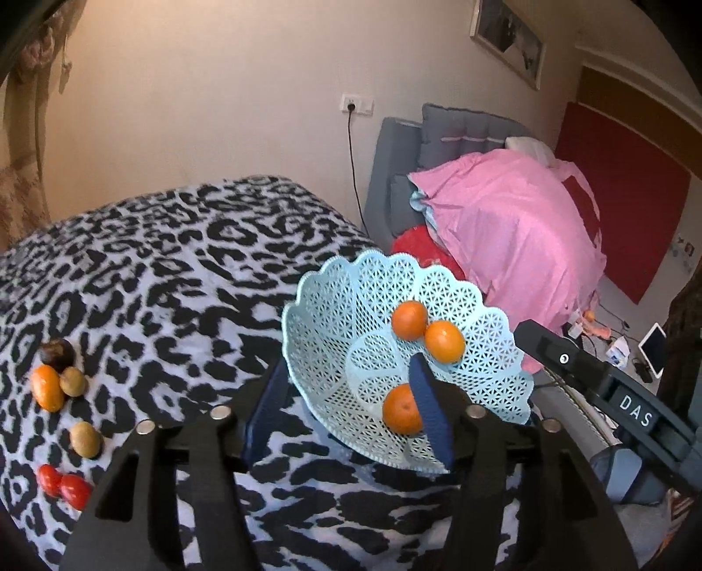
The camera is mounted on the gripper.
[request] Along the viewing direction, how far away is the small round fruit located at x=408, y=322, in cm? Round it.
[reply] 25cm
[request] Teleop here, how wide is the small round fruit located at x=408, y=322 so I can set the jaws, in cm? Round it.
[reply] 3cm
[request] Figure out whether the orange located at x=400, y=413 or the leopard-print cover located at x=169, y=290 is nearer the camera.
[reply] The orange
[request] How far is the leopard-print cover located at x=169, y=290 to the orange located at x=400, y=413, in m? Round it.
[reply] 0.26m
